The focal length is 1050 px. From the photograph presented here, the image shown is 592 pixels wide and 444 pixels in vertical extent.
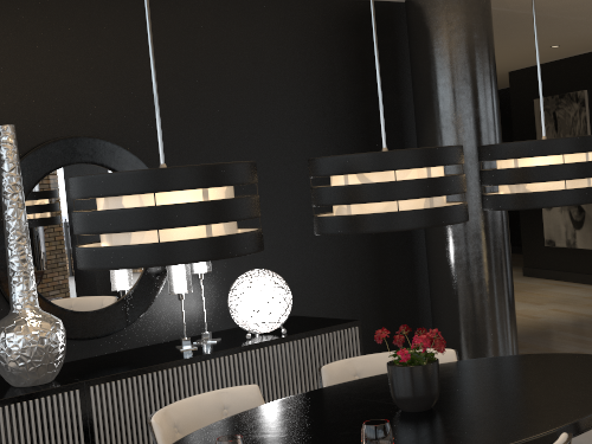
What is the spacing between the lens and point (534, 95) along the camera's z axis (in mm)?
13201

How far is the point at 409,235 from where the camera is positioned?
7.10m

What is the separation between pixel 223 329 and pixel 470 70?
2.24 m

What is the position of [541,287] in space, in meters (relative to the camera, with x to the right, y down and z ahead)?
(2.99, 0.79, 12.62)

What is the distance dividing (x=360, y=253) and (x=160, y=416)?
3152 millimetres

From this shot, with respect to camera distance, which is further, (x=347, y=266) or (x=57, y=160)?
(x=347, y=266)

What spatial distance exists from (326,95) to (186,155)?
3.76 feet

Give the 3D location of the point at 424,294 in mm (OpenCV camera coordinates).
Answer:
(888, 499, 7182)

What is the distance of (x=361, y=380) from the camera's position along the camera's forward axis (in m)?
4.24

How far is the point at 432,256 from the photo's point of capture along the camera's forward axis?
6.75 meters

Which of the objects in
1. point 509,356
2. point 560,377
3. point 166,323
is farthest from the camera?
point 166,323

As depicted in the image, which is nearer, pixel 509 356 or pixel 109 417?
pixel 509 356

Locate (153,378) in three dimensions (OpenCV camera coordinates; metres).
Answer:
(-0.69, 0.76, 5.10)

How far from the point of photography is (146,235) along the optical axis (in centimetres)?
285

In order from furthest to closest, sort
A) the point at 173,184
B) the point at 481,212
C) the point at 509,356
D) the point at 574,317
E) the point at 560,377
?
the point at 574,317, the point at 481,212, the point at 509,356, the point at 560,377, the point at 173,184

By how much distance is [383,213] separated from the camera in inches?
132

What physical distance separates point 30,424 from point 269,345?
1.37 meters

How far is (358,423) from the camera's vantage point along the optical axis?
354 cm

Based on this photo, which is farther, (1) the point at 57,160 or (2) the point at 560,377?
(1) the point at 57,160

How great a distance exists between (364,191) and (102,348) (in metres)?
2.68

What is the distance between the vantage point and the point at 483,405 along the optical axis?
3613mm

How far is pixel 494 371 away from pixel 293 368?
1.69 m

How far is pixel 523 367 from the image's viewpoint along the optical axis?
4188mm
